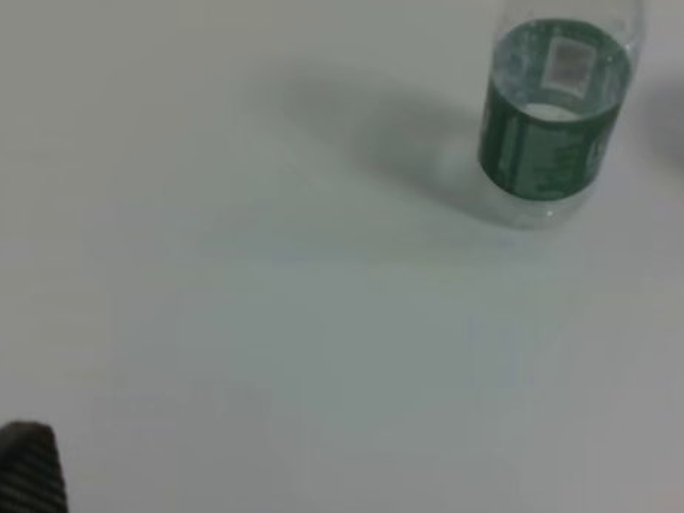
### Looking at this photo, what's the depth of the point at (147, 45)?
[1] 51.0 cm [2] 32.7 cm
[1]

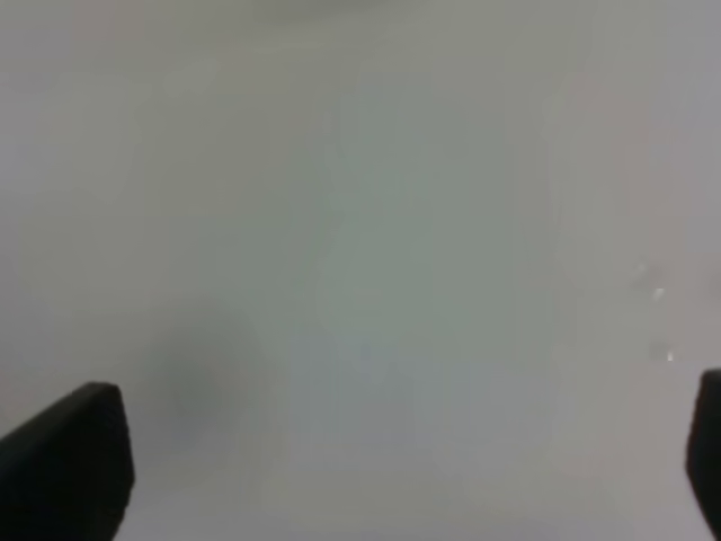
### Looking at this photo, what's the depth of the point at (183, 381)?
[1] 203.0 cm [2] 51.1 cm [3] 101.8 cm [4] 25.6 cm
[4]

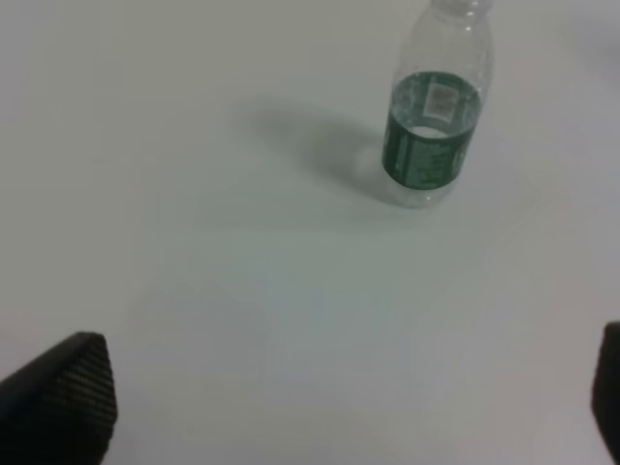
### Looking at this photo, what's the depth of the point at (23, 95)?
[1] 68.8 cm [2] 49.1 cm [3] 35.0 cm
[2]

